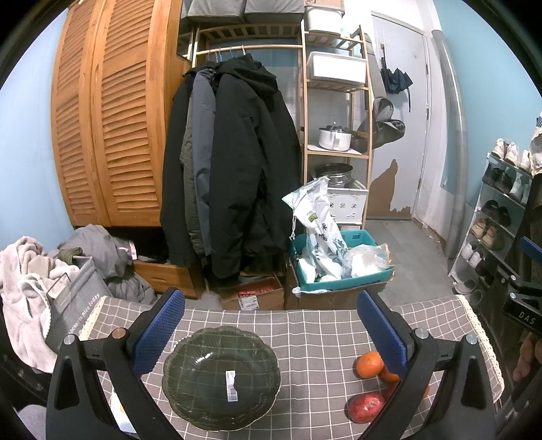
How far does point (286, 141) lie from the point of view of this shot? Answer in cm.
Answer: 74.9 cm
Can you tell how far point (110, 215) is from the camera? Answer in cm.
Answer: 74.2 cm
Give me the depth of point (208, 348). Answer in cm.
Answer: 39.9 cm
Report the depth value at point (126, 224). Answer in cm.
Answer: 76.7 cm
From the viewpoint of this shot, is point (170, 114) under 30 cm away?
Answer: no
